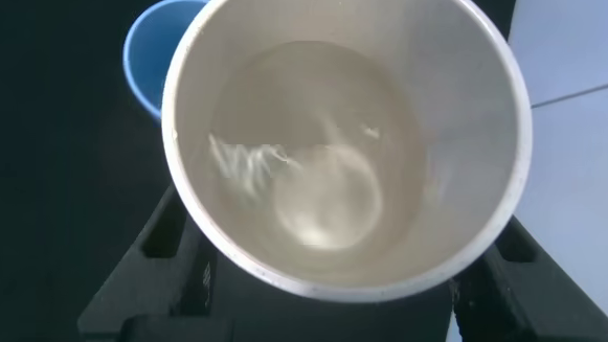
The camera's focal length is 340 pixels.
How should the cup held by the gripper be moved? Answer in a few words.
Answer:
Slowly and upright, to avoid spilling.
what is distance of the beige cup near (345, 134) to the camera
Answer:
12.7 cm
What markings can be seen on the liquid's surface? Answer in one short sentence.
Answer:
Bright, wavy light reflections show on its surface.
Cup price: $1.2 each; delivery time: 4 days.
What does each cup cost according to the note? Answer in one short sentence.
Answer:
Each cup costs $1.2.
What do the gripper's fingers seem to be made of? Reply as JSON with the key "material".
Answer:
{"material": "plastic"}
